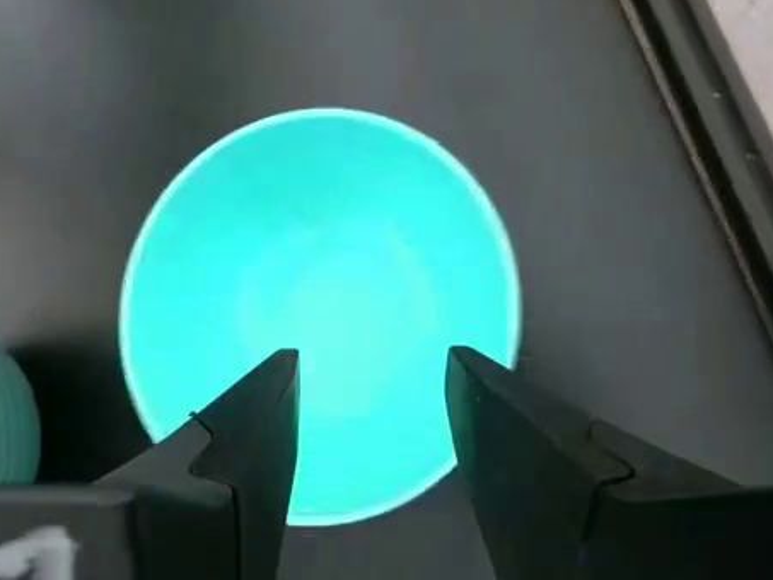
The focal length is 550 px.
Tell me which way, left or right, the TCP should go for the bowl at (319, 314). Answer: The bowl at (319, 314)? left.
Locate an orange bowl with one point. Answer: I can't spot any orange bowl.
